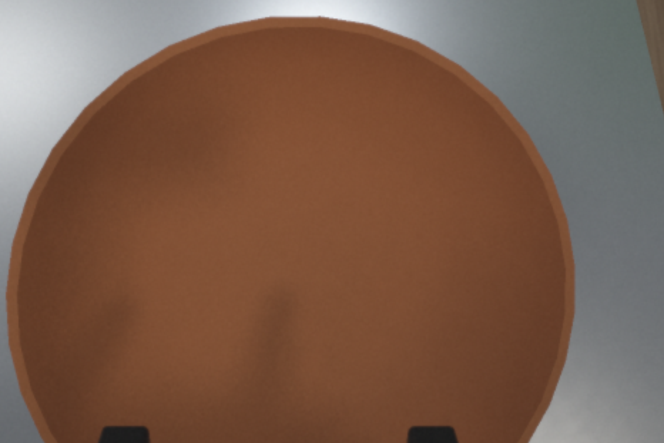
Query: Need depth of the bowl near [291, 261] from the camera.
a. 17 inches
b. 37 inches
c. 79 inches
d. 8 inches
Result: d.
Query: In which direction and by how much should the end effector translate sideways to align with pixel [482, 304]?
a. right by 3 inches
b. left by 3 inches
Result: a.
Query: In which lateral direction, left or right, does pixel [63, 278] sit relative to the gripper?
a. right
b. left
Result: b.
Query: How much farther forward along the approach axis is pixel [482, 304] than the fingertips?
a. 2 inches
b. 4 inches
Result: b.
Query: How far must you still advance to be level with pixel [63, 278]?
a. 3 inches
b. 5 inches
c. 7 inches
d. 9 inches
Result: a.
